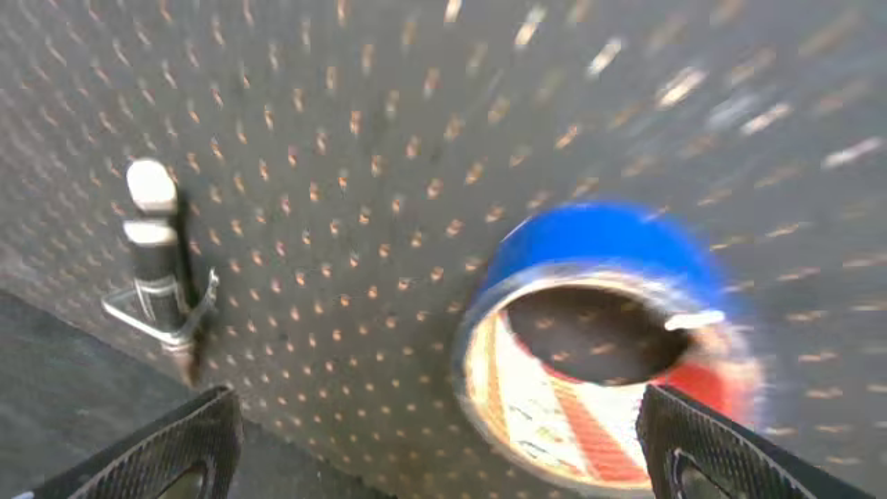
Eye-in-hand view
- Follow the gripper's pointing line: does it get within 3 centimeters of the pale peg at pixel (689, 322)?
- No.
- Would a 2 centimeters advance of the TCP along its approach vector fall short of the pale peg at pixel (689, 322)?
- Yes.
- From the wrist camera view, how far is the pegboard at pixel (348, 126) from the fingertips?
- The gap is 12.4 centimeters.
